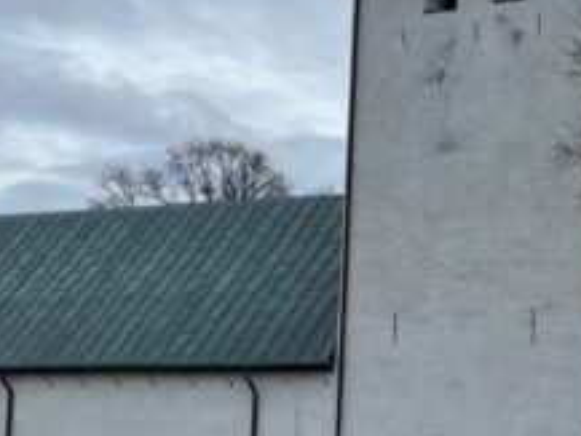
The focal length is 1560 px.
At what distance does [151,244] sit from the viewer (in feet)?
80.4

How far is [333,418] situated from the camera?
19643 millimetres

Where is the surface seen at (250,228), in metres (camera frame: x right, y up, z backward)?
(-0.58, -0.15, -23.57)

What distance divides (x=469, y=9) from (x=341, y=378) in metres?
4.90

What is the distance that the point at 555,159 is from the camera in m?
18.3

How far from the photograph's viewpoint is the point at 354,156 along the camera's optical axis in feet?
65.8

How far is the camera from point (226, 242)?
23.6 metres

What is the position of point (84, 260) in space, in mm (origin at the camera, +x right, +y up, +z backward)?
(-3193, -661, -25050)

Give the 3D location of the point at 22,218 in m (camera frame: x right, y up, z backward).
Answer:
(-4.50, 0.01, -27.26)

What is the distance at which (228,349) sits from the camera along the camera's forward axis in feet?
68.9

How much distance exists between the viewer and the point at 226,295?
2217cm

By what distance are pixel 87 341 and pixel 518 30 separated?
797 centimetres

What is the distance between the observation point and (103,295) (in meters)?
23.8

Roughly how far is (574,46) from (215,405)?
6743mm

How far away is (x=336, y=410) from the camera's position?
19.6m

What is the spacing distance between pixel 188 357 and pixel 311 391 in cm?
212

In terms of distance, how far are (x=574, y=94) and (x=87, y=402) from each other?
8.42 metres

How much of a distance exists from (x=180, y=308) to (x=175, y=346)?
90 cm
